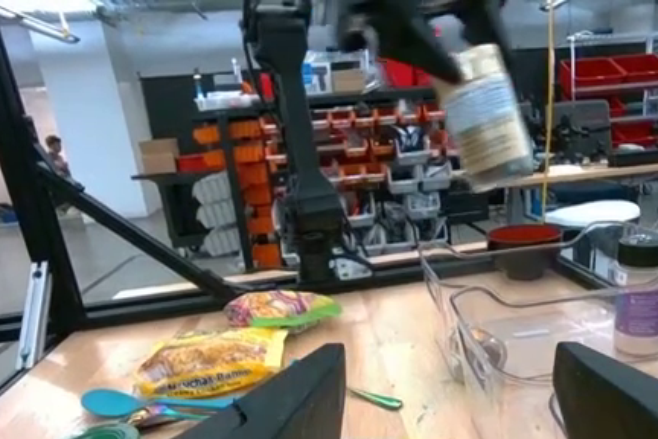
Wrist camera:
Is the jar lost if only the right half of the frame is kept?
No.
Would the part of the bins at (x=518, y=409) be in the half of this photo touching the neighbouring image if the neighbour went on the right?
Yes.
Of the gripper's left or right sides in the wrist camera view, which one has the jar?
Right.
